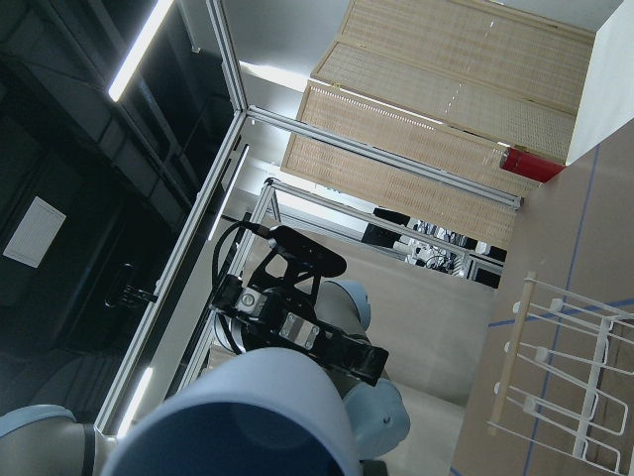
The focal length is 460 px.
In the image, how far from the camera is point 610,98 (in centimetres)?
125.8

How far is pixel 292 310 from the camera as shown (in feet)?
1.494

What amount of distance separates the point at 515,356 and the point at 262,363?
0.626 metres

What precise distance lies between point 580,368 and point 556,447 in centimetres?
14.4

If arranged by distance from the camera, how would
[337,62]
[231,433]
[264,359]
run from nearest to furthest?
[264,359] → [231,433] → [337,62]

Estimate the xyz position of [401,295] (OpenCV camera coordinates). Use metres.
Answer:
(0.353, 0.244, 1.908)

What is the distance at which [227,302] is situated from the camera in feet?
1.186

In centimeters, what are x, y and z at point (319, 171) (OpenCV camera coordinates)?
(1.0, -27.7, 194.0)

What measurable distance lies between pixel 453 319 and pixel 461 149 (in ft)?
2.287

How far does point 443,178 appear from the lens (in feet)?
4.556

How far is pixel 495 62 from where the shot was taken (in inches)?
83.01

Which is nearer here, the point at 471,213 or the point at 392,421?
the point at 392,421

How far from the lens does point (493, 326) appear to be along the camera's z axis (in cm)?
128.4

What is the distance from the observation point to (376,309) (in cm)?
189.2

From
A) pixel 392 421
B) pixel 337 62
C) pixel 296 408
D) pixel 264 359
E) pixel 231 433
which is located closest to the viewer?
pixel 296 408

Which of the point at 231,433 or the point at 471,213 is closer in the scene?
the point at 231,433

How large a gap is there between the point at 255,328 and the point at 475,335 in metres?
1.693

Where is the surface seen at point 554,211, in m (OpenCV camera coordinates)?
(0.596, -0.062, 1.148)

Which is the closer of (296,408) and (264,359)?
(296,408)

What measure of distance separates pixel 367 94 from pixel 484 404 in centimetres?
129.0

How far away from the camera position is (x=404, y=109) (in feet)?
6.271

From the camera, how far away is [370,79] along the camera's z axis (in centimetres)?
199.1

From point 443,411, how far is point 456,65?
1.499m
